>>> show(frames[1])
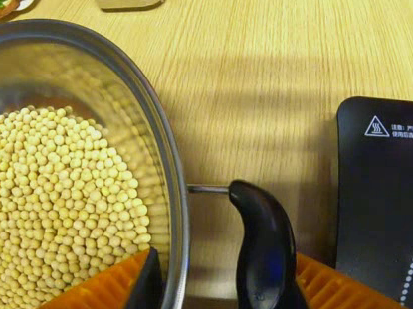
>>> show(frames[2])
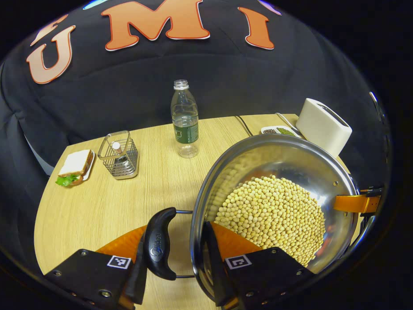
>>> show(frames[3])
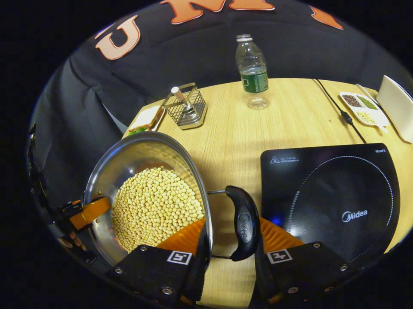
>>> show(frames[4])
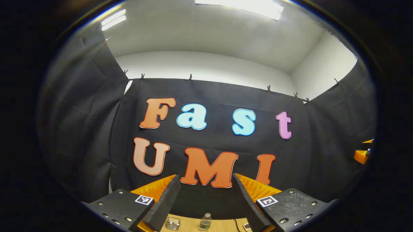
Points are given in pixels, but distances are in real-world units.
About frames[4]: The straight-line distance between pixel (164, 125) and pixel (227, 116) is forty-four centimetres.
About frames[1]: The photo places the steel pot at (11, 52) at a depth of eighteen centimetres.
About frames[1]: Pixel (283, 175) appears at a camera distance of nineteen centimetres.
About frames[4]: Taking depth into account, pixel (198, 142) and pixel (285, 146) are sixty-three centimetres apart.
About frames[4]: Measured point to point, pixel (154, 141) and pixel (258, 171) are seventy-four centimetres apart.
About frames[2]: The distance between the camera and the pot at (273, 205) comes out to eighteen centimetres.
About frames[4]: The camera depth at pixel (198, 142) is sixty-seven centimetres.
